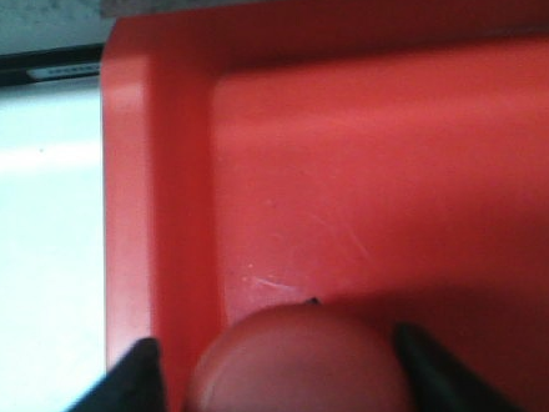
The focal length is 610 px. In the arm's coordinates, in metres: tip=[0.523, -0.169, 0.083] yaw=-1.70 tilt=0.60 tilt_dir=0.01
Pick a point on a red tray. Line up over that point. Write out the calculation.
Red tray: pixel (443, 154)
Where the gripper would land: (287, 380)
Error right in the picture ≈ 0.042 m
Error up in the picture ≈ 0.063 m
Picture right, in the arm's axes = (cos(yaw), sin(yaw)) = (cos(-1.70), sin(-1.70)) = (-0.129, -0.992)
Picture up, in the arm's axes = (-sin(yaw), cos(yaw)) = (0.992, -0.129)
Move = error right * picture right + error up * picture up = 0.042 * (-0.129, -0.992) + 0.063 * (0.992, -0.129) = (0.057, -0.050) m
New position = tip + move = (0.523, -0.169) + (0.057, -0.050) = (0.580, -0.219) m
Length of the move = sqrt(0.057^2 + (-0.050)^2) = 0.076 m
Lined up to begin with (within 0.02 m)? 0.076 >= 0.02, so no
